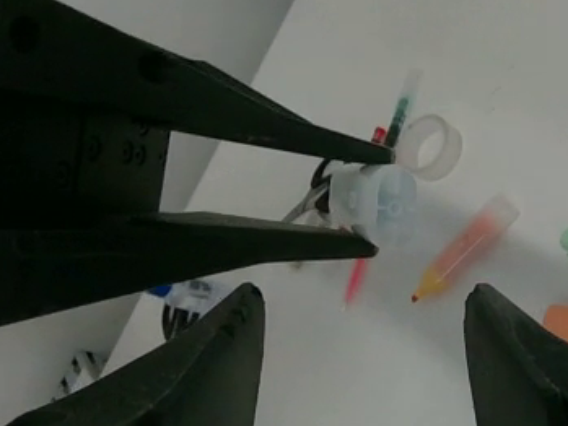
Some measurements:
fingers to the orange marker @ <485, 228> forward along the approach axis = 20.5 cm.
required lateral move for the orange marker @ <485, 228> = Right.
